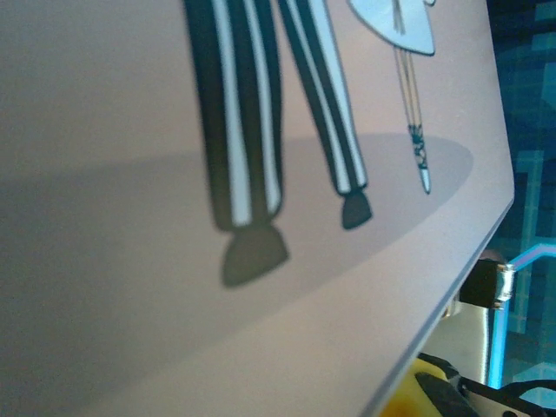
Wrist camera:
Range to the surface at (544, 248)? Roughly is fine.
Maybe 0.52 m.
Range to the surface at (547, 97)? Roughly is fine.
Maybe 0.50 m.
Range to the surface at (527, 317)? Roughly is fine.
Maybe 0.54 m.
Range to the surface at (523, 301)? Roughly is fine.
Maybe 0.54 m.
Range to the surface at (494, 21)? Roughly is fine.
Maybe 0.52 m.
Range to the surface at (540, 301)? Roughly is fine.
Maybe 0.53 m.
